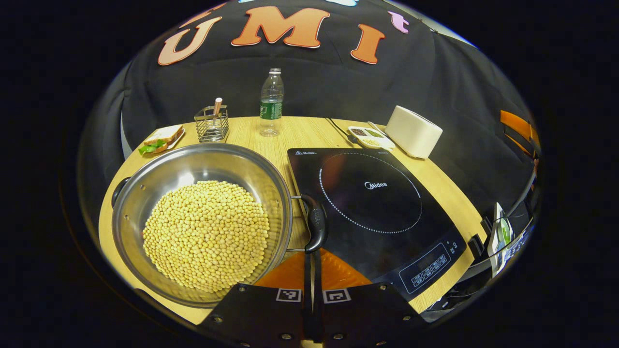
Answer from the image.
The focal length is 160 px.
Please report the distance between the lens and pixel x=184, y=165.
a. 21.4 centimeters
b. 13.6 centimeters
a
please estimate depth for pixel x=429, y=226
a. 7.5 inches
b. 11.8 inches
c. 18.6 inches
a
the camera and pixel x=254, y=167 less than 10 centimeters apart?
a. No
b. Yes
a
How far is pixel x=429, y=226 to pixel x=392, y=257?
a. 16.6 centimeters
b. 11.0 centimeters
b
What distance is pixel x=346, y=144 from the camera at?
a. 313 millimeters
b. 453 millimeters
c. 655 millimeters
b
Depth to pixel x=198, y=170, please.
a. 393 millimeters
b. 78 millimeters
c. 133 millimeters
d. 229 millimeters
d
